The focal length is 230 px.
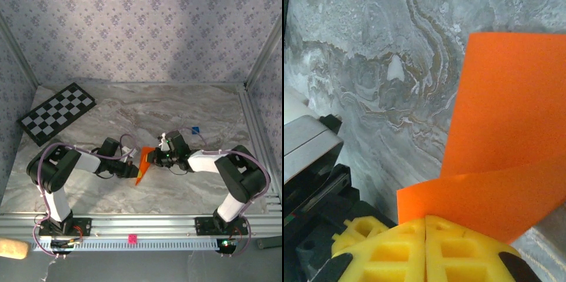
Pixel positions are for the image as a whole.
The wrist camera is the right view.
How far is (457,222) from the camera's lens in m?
0.08

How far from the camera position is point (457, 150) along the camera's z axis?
0.12m

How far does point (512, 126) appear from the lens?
0.313 ft

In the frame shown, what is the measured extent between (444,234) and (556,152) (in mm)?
50

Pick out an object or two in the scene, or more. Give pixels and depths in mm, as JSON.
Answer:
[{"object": "paper", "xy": [528, 117], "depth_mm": 90}]

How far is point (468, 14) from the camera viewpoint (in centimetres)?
11.1

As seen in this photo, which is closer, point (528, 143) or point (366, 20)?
point (528, 143)

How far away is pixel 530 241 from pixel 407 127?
0.10 meters

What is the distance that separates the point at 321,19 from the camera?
0.26 m

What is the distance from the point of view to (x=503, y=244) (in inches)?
2.64

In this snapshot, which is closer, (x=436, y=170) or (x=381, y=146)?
(x=436, y=170)

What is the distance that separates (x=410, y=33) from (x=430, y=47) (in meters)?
0.02

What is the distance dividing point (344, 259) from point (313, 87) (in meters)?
0.30

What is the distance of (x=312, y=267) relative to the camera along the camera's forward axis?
0.382 feet

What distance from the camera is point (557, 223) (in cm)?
8.7

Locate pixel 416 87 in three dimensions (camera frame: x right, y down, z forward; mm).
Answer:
(-5, -34, 144)

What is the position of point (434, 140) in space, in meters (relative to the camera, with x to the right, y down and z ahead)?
(0.006, 0.000, 0.136)

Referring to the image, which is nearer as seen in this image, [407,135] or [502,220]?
[502,220]
